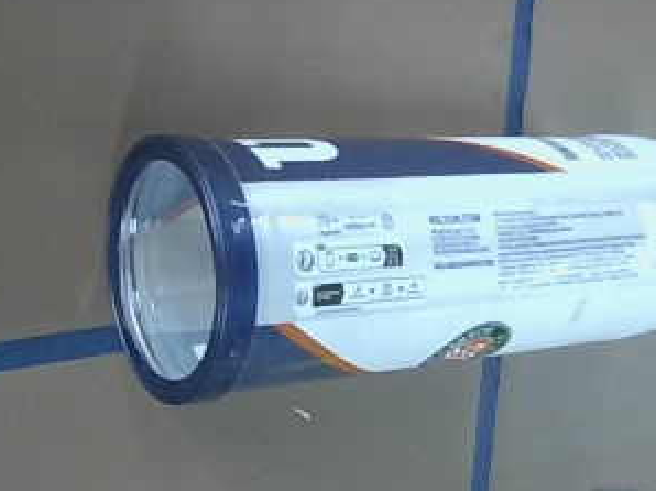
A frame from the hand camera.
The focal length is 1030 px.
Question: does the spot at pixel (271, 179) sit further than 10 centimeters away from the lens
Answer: Yes.

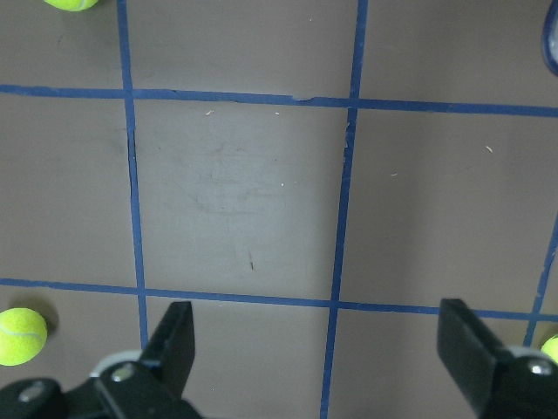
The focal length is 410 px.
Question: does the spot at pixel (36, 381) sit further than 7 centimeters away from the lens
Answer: Yes.

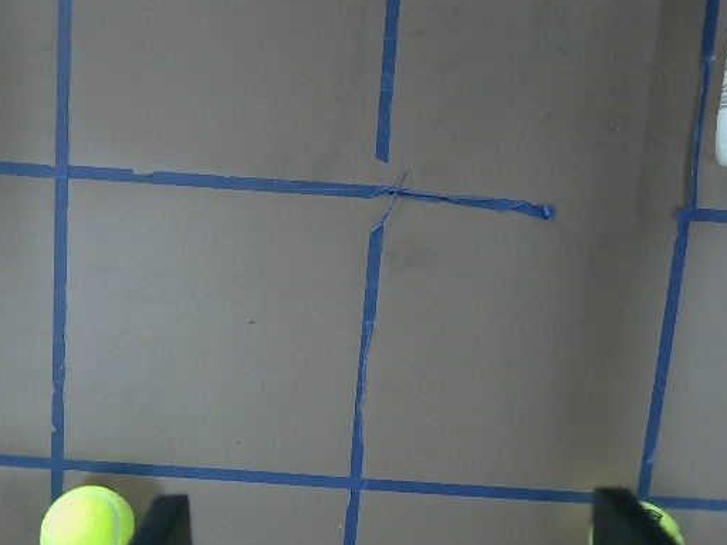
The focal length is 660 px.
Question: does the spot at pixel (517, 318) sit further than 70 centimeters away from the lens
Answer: No.

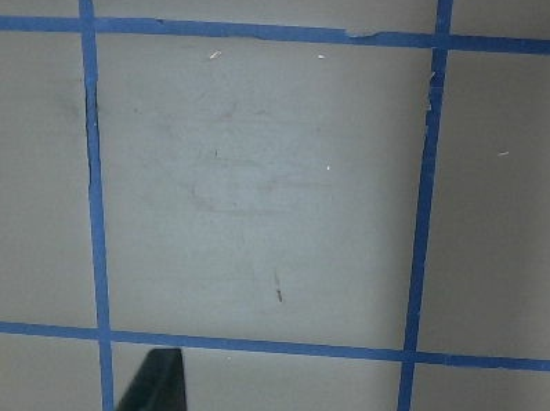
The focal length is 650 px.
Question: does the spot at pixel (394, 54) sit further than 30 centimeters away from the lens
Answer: Yes.

